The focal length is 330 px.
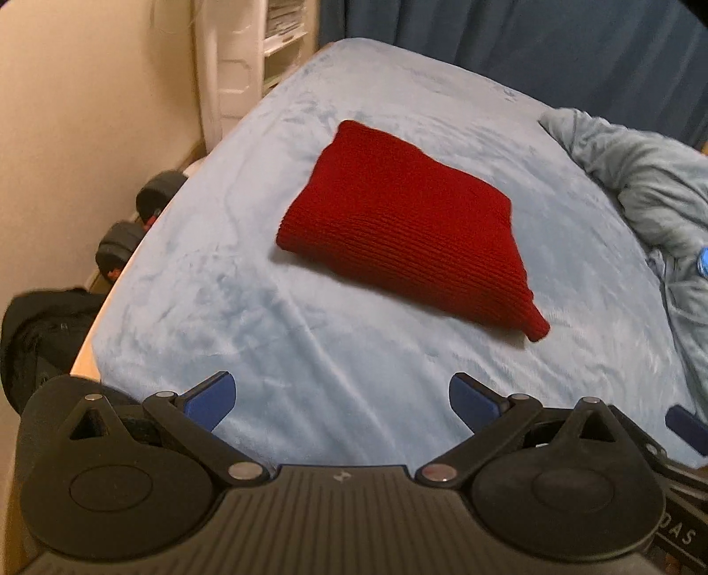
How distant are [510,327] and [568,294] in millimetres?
187

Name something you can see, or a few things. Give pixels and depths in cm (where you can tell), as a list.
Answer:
- light blue bed sheet [265, 319]: 29.0 cm
- black bag [40, 340]
- red knitted garment [407, 230]: 31.1 cm

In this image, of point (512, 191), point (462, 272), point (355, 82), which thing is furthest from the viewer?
point (355, 82)

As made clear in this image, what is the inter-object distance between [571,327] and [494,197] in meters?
0.209

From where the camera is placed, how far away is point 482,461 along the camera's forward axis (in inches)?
2.44

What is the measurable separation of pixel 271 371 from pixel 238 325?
0.174 feet

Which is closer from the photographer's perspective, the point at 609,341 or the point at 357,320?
the point at 357,320

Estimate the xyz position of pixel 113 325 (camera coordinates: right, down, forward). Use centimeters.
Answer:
(-23.0, 2.9, 26.0)

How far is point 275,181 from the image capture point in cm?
42.4

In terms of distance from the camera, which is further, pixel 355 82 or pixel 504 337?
pixel 355 82

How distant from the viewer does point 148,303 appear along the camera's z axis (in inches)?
11.09

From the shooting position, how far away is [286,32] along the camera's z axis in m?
0.944

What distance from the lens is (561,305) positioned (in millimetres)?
395

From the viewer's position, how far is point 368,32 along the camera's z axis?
107.4 cm

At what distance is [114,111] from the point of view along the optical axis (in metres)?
0.618

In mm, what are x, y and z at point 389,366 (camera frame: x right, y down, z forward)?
(36, 64, 288)

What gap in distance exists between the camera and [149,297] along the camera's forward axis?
0.936 ft

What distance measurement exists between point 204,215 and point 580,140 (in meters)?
1.062
